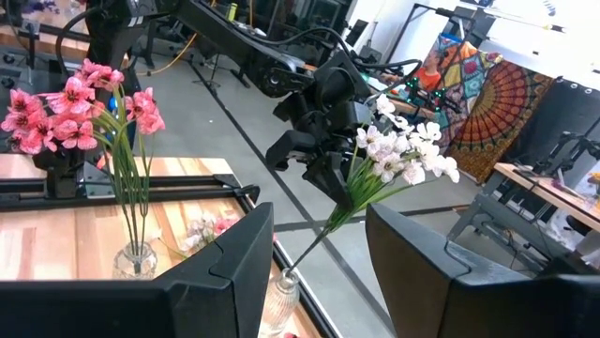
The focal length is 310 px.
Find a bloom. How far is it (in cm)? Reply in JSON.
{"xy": [67, 101], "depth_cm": 30.4}
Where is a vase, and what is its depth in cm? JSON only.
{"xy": [134, 267], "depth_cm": 40.9}
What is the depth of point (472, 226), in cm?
304.0
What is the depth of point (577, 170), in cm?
261.7
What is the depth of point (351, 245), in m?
2.264
